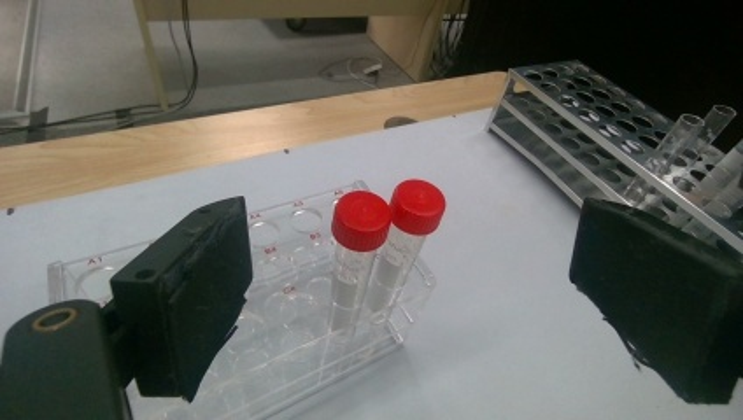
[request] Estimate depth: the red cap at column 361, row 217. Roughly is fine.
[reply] 13 centimeters
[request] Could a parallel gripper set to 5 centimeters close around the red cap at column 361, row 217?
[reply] Yes
